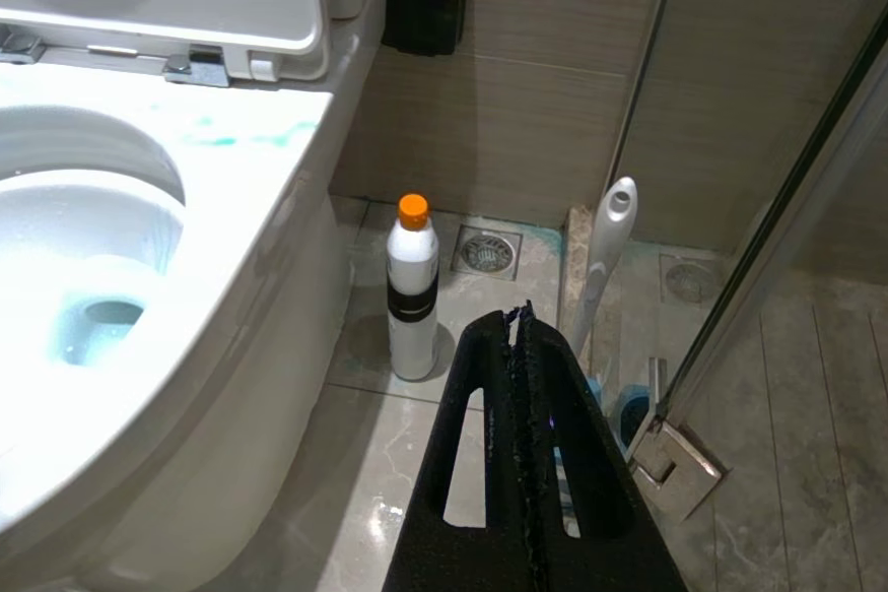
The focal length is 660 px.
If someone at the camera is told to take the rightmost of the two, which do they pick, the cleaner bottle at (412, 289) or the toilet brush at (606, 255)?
the toilet brush
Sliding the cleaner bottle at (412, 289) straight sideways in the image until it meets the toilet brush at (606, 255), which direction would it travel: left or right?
right
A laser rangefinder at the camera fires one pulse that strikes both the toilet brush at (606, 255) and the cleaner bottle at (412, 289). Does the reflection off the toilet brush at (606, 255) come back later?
no
